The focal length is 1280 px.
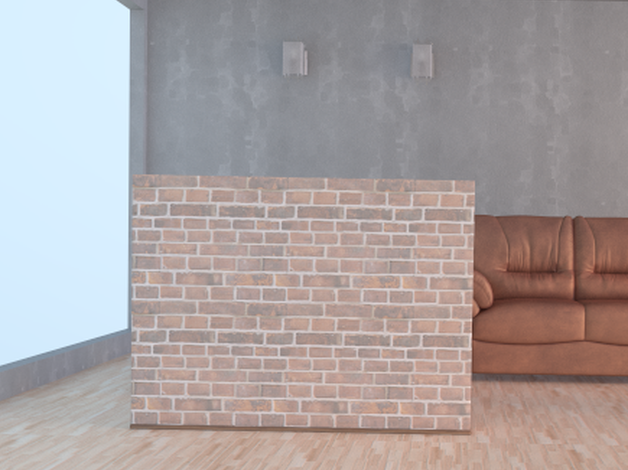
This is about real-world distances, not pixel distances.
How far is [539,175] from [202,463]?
15.8ft

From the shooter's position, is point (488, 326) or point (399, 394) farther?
point (488, 326)

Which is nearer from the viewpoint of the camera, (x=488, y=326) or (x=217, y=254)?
(x=217, y=254)

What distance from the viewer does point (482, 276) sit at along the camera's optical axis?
717 centimetres

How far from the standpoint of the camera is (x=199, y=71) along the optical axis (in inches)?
358

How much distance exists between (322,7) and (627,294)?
2996 millimetres

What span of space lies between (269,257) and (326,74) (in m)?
3.85

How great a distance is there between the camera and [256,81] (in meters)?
9.05

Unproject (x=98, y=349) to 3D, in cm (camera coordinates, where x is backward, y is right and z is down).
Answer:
(-797, -130, 70)

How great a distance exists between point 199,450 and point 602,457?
1.52m

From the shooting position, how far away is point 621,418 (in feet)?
18.8

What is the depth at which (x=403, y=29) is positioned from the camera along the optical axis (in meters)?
8.94

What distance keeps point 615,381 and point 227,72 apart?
3.56 meters

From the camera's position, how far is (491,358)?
7.14m

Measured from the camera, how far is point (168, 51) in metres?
9.11

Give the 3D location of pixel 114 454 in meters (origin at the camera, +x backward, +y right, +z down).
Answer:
(-4.78, -0.73, 0.81)

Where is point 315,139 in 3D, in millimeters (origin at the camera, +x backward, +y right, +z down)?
(-8998, 16, -665)

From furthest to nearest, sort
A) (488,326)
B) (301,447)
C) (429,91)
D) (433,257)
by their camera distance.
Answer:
(429,91) → (488,326) → (433,257) → (301,447)

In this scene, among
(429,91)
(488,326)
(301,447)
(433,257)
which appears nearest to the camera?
(301,447)

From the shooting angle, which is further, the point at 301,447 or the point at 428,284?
the point at 428,284

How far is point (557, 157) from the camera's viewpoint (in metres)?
8.82

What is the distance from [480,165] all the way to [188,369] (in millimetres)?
4014

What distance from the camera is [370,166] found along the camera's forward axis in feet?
29.4
